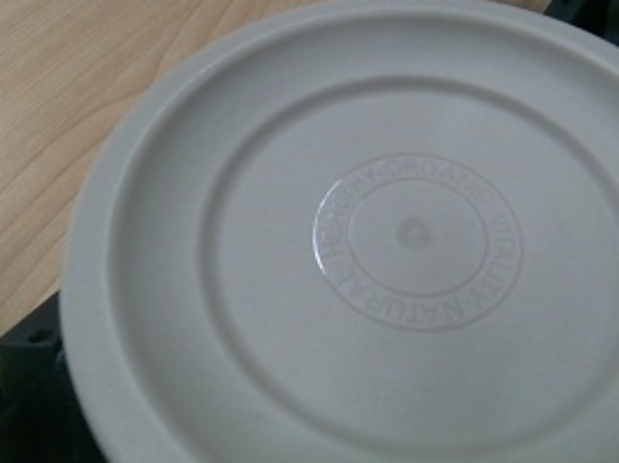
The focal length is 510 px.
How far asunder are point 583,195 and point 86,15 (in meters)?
0.228

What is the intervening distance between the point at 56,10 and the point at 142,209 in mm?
205

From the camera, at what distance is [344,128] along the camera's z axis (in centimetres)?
8.5

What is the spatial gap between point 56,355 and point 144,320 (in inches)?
0.45

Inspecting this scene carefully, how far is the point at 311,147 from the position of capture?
0.277 ft

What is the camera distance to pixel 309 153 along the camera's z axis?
0.275 ft

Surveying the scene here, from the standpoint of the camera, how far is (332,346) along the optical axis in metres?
0.068

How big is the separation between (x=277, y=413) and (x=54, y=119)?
17.4cm

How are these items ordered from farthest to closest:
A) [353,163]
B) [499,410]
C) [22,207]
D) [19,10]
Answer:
[19,10]
[22,207]
[353,163]
[499,410]

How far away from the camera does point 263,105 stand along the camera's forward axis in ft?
0.283

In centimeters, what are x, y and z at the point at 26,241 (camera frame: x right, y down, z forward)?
(-8.9, 0.3, 16.6)

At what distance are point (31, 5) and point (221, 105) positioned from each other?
0.205 meters

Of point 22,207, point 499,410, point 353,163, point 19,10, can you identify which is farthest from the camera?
point 19,10

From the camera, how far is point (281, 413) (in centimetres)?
6.2

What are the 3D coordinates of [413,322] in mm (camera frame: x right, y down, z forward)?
(15, 13, 69)

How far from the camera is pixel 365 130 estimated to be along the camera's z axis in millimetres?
85

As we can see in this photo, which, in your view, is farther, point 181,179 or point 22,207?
point 22,207

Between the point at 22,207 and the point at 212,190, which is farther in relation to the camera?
the point at 22,207

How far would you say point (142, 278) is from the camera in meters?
0.071

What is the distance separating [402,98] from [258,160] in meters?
0.027

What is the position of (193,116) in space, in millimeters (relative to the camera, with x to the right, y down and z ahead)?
(-19, -19, 84)

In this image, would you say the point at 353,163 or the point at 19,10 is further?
the point at 19,10

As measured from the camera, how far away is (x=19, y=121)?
0.641ft
